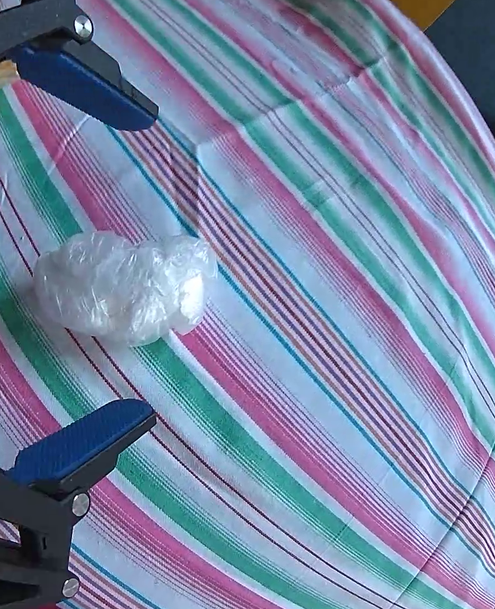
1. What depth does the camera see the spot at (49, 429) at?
0.123 meters
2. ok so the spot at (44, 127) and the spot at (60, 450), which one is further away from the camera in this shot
The spot at (44, 127)
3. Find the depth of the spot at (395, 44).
0.256 meters
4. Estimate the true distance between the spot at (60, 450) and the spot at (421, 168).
0.316 meters
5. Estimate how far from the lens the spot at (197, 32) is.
0.212 meters
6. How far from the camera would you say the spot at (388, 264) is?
0.215 meters
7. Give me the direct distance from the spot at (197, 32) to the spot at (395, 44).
0.213 meters
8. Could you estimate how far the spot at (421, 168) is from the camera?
0.256 meters
